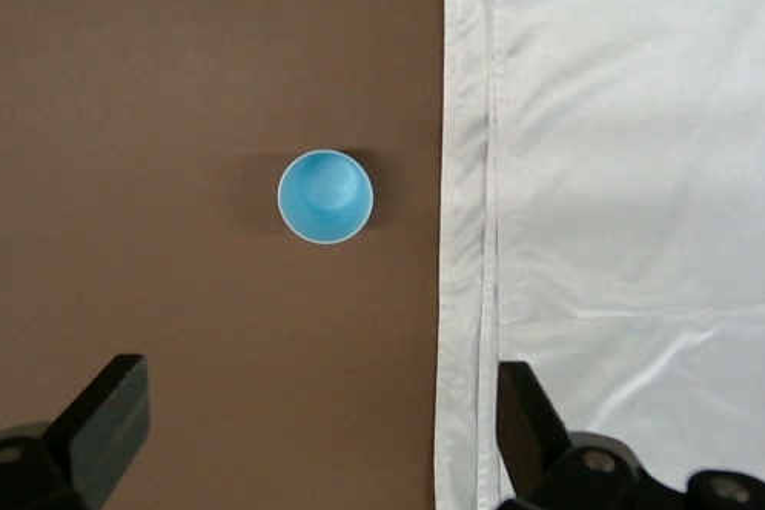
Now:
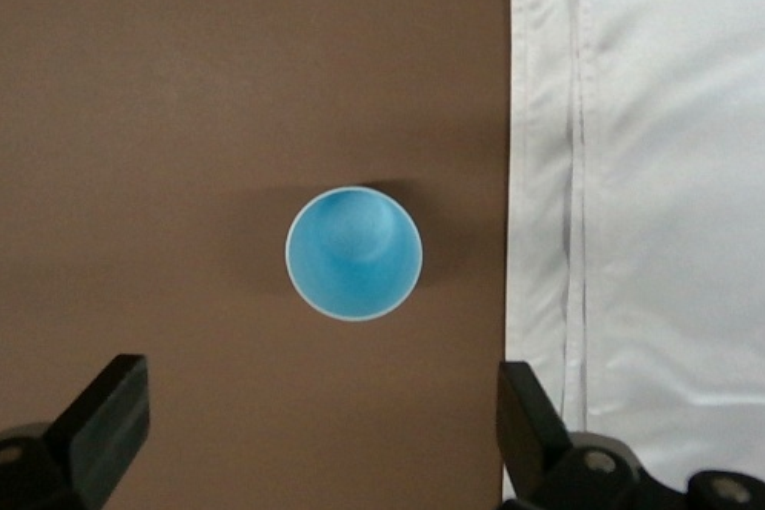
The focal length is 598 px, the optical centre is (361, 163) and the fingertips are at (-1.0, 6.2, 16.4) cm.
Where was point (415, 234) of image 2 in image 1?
[369, 184]
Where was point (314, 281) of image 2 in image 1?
[298, 219]
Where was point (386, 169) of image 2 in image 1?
[351, 140]
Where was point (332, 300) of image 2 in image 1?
[311, 231]
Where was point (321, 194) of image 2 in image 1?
[303, 154]
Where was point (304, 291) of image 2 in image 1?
[291, 224]
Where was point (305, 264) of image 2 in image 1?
[292, 207]
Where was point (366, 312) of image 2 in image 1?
[333, 237]
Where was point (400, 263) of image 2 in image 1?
[358, 205]
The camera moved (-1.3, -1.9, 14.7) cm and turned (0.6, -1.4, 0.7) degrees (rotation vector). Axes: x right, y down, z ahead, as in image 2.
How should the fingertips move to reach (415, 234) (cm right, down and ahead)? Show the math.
In image 1: (369, 184)
Lens distortion: small
Without the rotation = (369, 184) rotated by (-0.6, 1.4, -0.7) degrees = (384, 190)
Disparity in y = 190 - 234 = -44 px
Pixels from centre = 190 - 163 = 27 px
Depth = (focal length · move down - pixels from centre · move ahead) / disparity = (598 · (-1.9) - 27 · 14.7) / (-44) = (-1136.2 - 396.9) / (-44) = -1533.1 / (-44) = 34.8 cm
Right of the camera = (x - centre x) · depth / focal length = (415 - 361) · 34.8 / 598 = 3.1 cm
Down from the camera = (y - centre y) · depth / focal length = (234 - 163) · 34.8 / 598 = 4.1 cm
From the fingertips = (right, down, depth) - fingertips = (3.1, 4.1, 34.8) - (-1.0, 6.2, 16.4) = (4.1, -2.1, 18.4) cm
Between the fingers? no
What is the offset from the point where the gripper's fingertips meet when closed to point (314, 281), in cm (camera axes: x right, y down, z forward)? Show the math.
In image 1: (298, 219)
Lens distortion: small
Without the rotation = (298, 219) rotated by (-0.6, 1.4, -0.7) degrees = (313, 226)
Disparity in y = 226 - 281 = -55 px
Pixels from centre = 226 - 163 = 63 px
Depth = (focal length · move down - pixels from centre · move ahead) / disparity = (598 · (-1.9) - 63 · 14.7) / (-55) = (-1136.2 - 926.1) / (-55) = -2062.3 / (-55) = 37.5 cm
Right of the camera = (x - centre x) · depth / focal length = (314 - 361) · 37.5 / 598 = -2.9 cm
Down from the camera = (y - centre y) · depth / focal length = (281 - 163) · 37.5 / 598 = 7.4 cm
From the fingertips = (right, down, depth) - fingertips = (-2.9, 7.4, 37.5) - (-1.0, 6.2, 16.4) = (-1.9, 1.2, 21.1) cm
Between the fingers? no
